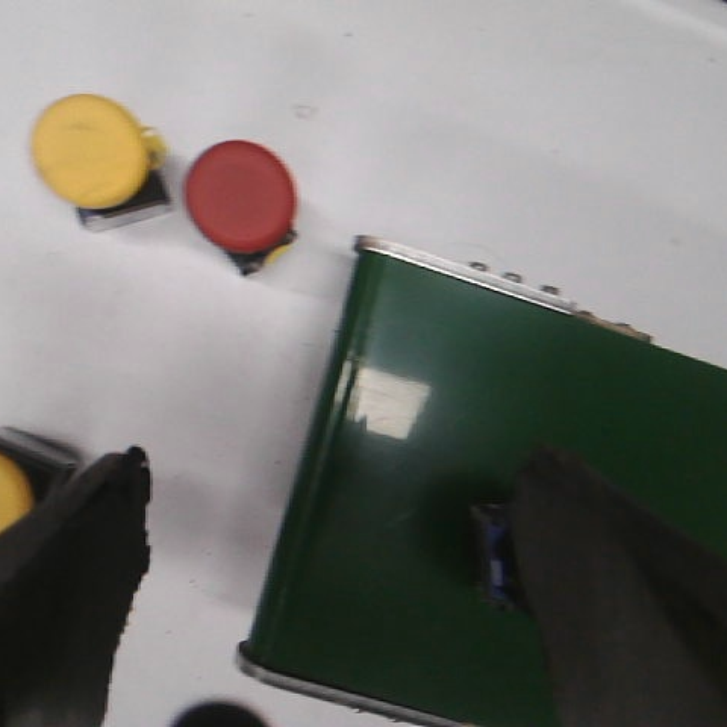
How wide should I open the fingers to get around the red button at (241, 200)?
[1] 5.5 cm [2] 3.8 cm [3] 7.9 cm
[2]
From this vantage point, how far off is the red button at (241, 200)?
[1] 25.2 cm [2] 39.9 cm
[1]
